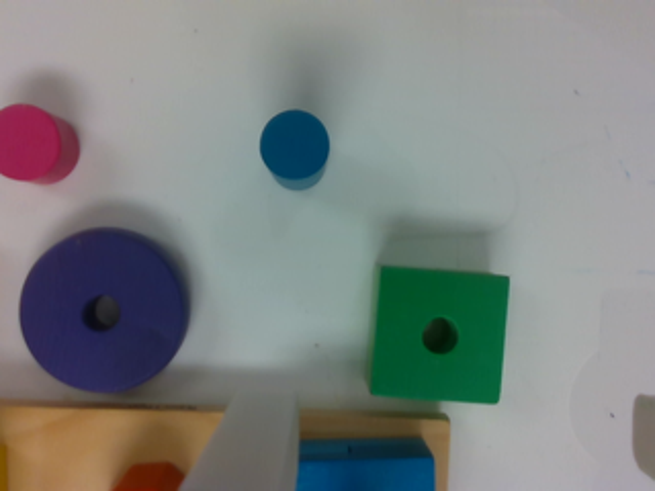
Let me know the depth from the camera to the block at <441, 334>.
The camera is 12.4 inches from the block at <441, 334>.
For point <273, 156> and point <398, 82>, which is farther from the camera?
Point <398, 82> is deeper.
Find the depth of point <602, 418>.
Point <602, 418> sits about 12.8 inches away.
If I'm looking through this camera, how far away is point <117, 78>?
Approximately 12.3 inches.
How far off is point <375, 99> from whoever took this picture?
It's 12.5 inches away.
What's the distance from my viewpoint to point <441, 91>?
It's roughly 12.6 inches from the lens.
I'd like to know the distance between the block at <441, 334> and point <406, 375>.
Estimated: 1.4 inches.
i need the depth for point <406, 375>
I'd estimate 11.5 inches.
